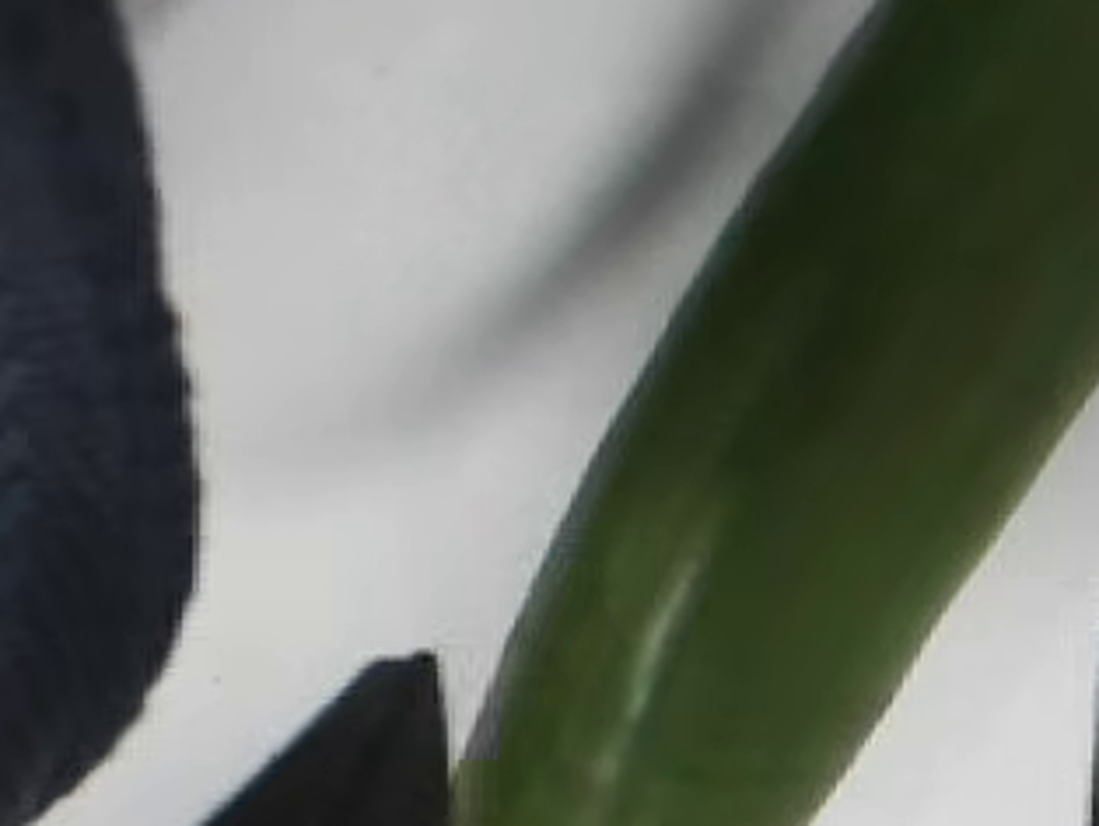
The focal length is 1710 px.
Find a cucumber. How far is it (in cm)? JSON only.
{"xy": [1048, 103], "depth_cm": 16.8}
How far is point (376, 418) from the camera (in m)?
0.222
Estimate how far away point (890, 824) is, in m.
0.220
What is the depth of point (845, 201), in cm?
17.2
